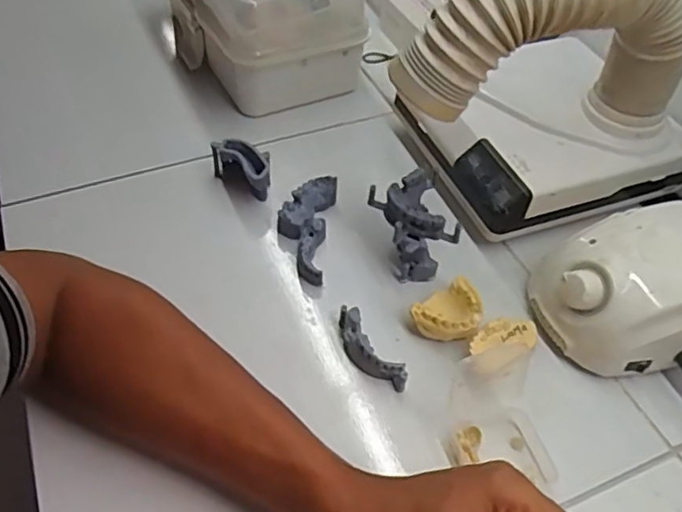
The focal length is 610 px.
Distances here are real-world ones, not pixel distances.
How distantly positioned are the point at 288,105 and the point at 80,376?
37.1cm

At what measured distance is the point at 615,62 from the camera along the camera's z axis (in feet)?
1.661

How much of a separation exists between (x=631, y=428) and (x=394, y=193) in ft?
0.786

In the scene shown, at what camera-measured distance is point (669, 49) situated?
1.506ft

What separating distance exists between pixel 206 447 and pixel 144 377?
56mm

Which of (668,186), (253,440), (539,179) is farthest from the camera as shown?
(668,186)

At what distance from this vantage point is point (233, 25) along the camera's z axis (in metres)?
0.557

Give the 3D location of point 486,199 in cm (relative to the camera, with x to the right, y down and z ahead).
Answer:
(12.0, -4.7, 51.6)

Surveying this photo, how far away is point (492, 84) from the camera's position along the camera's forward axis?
0.642 meters

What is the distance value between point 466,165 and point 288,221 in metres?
0.163

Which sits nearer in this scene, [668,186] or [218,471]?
[218,471]

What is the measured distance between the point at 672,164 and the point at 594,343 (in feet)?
0.635

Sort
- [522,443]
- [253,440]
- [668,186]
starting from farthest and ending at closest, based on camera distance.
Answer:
[668,186] > [522,443] > [253,440]

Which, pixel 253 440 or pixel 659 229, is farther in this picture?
pixel 659 229

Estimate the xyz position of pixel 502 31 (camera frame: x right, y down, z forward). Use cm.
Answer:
(10.3, -14.5, 39.5)

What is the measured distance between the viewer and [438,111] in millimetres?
444

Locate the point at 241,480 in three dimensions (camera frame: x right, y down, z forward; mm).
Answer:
(-59, 133, 368)

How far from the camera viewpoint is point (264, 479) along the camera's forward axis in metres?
0.361

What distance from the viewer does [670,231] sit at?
1.532 feet

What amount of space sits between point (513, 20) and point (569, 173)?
172 mm

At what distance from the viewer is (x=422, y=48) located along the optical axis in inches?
16.84

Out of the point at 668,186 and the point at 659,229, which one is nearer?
the point at 659,229

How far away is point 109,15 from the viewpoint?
771 mm
